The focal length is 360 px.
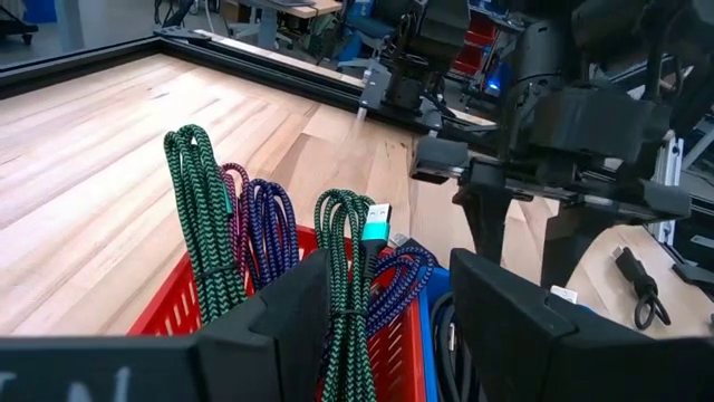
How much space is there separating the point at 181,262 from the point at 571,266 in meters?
0.237

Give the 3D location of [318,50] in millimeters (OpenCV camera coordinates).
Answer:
(-266, -988, 2321)

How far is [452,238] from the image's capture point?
340 millimetres

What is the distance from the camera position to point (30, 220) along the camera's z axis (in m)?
0.227

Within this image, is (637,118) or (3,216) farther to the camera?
(3,216)

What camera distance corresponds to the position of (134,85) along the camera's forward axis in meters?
0.418

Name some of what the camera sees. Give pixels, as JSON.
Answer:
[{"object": "green braided cable", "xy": [347, 268]}]

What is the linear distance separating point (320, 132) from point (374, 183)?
0.115m

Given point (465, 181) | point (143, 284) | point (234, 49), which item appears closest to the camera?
point (143, 284)

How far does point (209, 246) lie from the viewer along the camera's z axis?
144 millimetres

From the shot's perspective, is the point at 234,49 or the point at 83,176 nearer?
the point at 83,176

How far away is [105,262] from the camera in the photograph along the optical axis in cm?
21.7

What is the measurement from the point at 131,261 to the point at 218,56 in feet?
1.319

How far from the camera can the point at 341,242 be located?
19.2 cm

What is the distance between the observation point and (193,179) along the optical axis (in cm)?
14.9

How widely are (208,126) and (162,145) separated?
64 millimetres

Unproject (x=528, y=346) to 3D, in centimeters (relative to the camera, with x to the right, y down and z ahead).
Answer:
(3.1, 2.7, 6.7)

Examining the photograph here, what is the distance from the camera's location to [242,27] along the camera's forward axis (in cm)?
334.4
